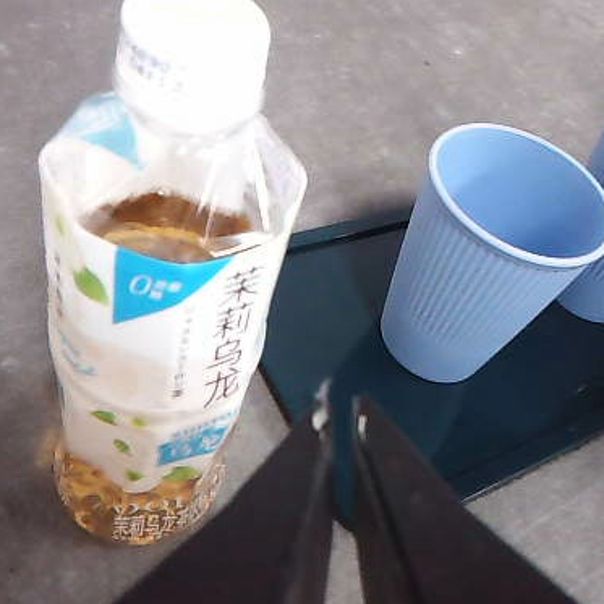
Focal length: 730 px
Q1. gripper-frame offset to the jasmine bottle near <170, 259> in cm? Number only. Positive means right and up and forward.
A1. [-3.8, 1.3, 4.2]

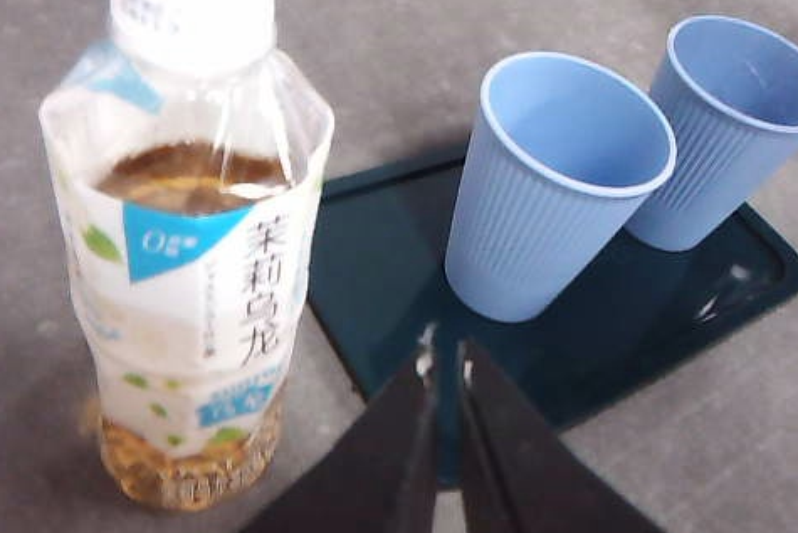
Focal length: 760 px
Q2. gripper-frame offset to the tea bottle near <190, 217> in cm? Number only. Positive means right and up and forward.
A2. [-5.3, 1.0, 3.8]

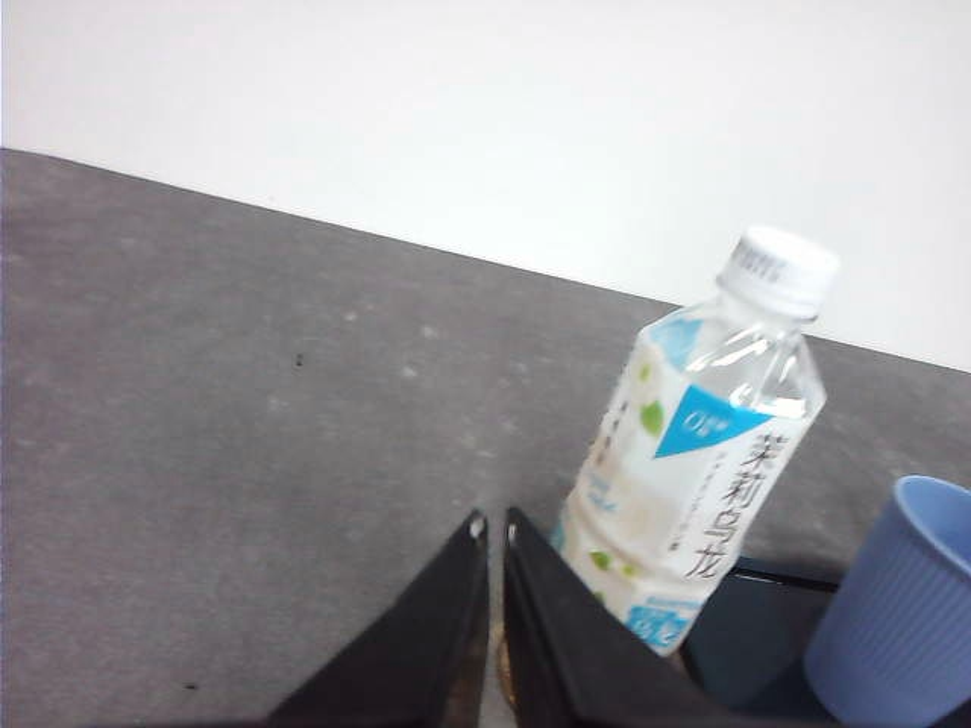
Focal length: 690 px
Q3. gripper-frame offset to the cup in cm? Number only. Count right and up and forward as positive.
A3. [17.4, -13.2, 13.8]

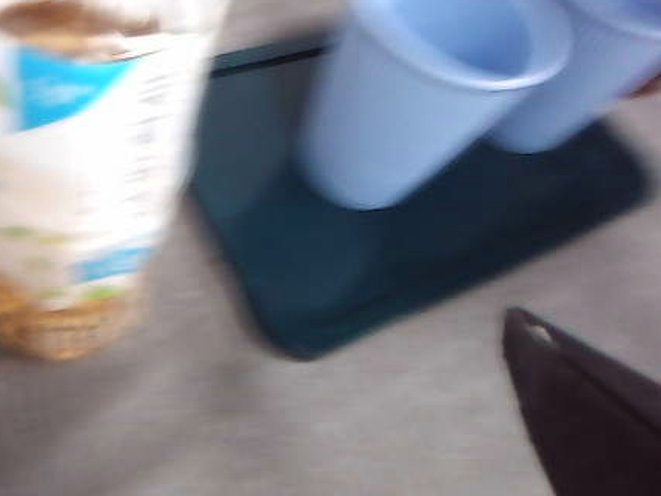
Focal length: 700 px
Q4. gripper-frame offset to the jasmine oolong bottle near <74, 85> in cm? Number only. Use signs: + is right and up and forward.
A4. [-3.4, 3.8, 2.7]

